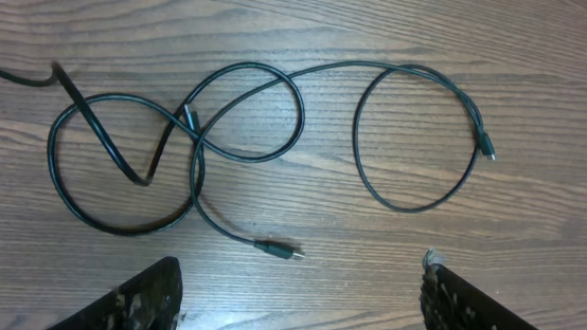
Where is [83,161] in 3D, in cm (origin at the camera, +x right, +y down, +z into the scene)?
(-17.5, -0.3, 29.2)

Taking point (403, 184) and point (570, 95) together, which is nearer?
point (403, 184)

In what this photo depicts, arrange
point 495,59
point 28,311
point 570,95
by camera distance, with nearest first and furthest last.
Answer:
point 28,311 < point 495,59 < point 570,95

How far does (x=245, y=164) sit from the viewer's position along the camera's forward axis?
12.61 inches

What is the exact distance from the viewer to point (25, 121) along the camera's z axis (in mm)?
279

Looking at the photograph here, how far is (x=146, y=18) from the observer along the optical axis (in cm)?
28.6

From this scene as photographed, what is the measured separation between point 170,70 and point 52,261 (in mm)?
190

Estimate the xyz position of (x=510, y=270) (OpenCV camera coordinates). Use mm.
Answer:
(261, 127, 403)

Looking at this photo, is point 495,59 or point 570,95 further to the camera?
point 570,95

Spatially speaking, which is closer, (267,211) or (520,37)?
(267,211)

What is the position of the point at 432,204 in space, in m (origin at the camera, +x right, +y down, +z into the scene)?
(0.150, 0.043, 0.365)

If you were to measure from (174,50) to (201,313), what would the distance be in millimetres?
243

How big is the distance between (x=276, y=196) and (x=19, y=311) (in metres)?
0.235

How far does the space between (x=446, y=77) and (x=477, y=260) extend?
0.700ft

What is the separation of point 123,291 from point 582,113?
1.661ft

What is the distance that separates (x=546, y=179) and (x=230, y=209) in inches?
14.49

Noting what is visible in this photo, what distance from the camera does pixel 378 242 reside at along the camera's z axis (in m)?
0.360

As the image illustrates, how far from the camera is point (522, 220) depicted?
1.301 feet

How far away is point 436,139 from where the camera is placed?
35.8cm

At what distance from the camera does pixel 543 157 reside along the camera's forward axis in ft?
1.279

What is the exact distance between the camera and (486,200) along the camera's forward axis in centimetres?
38.2

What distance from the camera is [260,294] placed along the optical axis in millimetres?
341

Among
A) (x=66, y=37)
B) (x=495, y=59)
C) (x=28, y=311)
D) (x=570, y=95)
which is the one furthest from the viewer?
(x=570, y=95)
